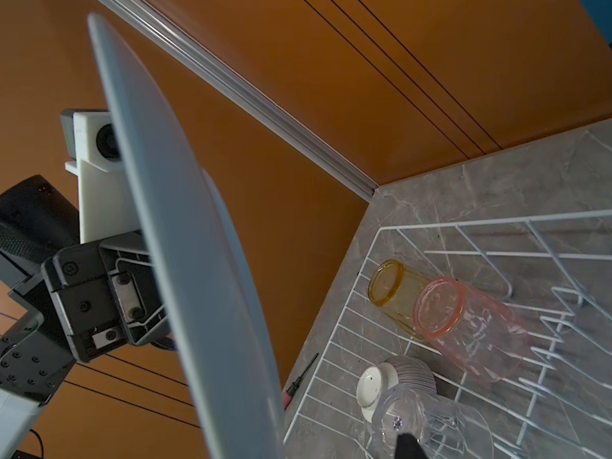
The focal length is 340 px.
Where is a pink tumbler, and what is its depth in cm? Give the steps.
Position in the image: (473, 330)
Endpoints: (450, 360), (490, 297)
Size in pixels = sqrt((490 - 450)^2 + (360 - 297)^2) = 75 px
Physical size: about 7.2 cm
Distance from the camera = focal length * physical size / size in pixels = 340 * 7.2 / 75 = 32.6 cm
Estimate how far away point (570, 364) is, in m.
0.323
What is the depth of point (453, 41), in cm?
46.1
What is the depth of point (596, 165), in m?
0.403
